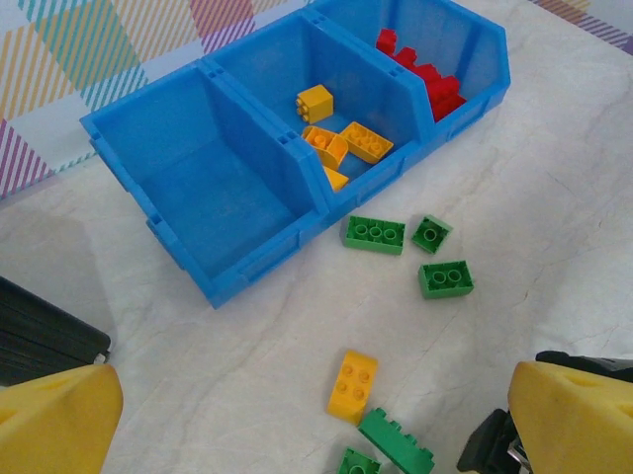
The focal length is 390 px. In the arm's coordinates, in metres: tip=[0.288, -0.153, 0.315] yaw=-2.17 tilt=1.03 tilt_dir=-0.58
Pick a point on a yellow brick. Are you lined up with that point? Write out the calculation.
Yellow brick: pixel (352, 385)
Spot straight below the gripper: (326, 458)
Gap right in the picture ≈ 0.026 m
Gap up in the picture ≈ 0.058 m
Picture right, in the arm's axes = (cos(yaw), sin(yaw)) = (cos(-2.17), sin(-2.17)) = (-0.564, -0.826)
Picture up, in the arm's axes = (-sin(yaw), cos(yaw)) = (0.826, -0.564)
Move = gap right × picture right + gap up × picture up = 0.026 × (-0.564, -0.826) + 0.058 × (0.826, -0.564) = (0.033, -0.054) m
Goal = tip + move = (0.288, -0.153) + (0.033, -0.054) = (0.321, -0.207) m
Length of the move = √(0.033² + (-0.054)²) = 0.063 m
Lined up (within 0.02 m)? 0.063 ≥ 0.02, so no
